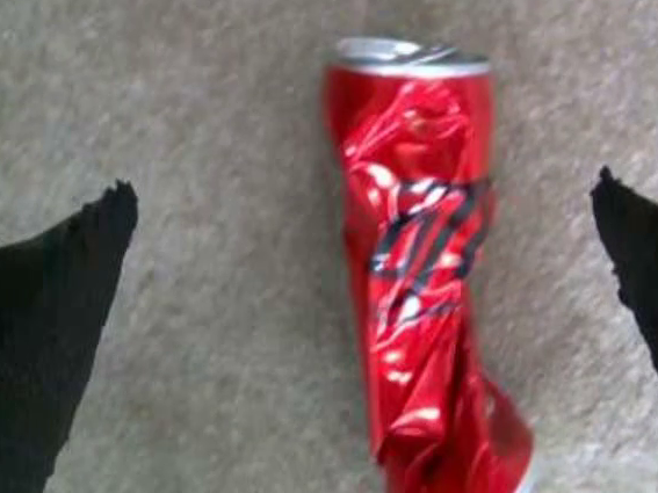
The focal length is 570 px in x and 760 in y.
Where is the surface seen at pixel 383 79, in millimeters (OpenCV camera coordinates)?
(15, -34, 151)

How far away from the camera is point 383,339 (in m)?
0.170

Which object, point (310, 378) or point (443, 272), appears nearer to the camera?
point (443, 272)

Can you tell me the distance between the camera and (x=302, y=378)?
22.0 centimetres

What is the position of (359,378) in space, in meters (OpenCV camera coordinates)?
(0.011, 0.037, 0.215)

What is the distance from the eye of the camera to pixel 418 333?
0.559 ft

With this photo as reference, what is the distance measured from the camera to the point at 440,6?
0.193m

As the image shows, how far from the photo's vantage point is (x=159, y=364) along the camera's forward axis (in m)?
0.231

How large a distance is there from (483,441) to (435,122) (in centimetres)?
7.0

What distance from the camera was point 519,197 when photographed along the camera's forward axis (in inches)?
7.71

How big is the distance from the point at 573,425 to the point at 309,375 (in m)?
0.095

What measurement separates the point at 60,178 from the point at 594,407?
0.214 meters

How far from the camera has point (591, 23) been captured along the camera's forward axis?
185 millimetres

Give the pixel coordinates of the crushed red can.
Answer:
(425,299)

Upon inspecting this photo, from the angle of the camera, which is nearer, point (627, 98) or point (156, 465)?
point (627, 98)

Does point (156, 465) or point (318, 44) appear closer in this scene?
point (318, 44)

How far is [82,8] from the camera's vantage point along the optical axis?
0.219 meters

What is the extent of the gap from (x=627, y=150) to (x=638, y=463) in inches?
3.20
